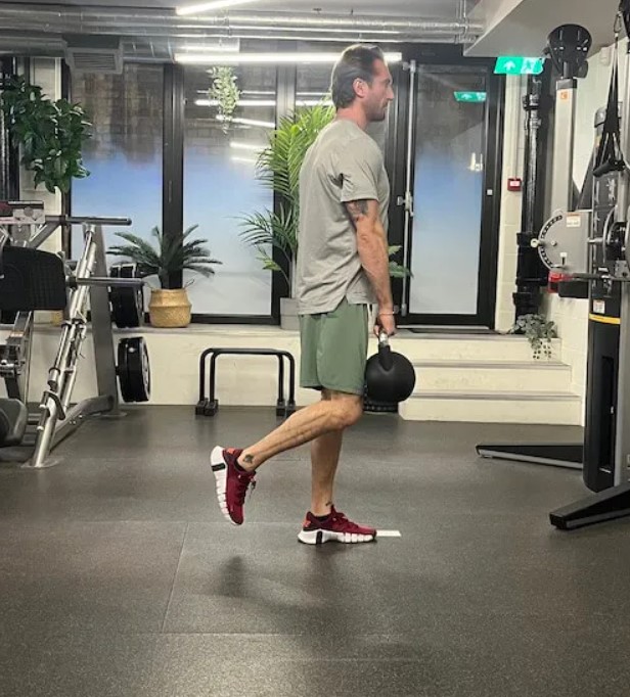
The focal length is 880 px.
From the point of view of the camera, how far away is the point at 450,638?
238 cm

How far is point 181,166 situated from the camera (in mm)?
7359

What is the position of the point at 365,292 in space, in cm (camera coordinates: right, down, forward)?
(18, -19, 306)

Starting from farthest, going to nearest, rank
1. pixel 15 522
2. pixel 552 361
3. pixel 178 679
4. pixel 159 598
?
pixel 552 361, pixel 15 522, pixel 159 598, pixel 178 679

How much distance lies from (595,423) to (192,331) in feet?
11.0

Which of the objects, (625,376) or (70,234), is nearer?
(625,376)

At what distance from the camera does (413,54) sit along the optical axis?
7336 mm

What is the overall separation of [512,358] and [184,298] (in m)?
2.57

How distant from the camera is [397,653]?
228 centimetres

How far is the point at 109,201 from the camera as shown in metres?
7.43

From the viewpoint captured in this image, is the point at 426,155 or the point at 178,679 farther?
the point at 426,155

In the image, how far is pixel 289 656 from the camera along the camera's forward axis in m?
2.25

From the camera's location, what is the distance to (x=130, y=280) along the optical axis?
4867 mm

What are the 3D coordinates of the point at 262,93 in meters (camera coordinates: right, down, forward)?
(-0.44, -2.15, 7.43)

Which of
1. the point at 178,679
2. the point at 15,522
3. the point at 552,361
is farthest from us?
the point at 552,361

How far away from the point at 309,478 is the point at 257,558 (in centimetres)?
123

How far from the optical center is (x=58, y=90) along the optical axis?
725cm

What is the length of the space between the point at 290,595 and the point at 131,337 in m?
3.39

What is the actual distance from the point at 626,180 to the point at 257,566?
2.28 meters

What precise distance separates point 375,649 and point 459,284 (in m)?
5.54

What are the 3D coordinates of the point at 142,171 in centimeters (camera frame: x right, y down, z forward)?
(-145, -149, 740)

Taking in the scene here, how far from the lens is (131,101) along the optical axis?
739 centimetres

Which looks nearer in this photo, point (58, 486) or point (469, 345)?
point (58, 486)
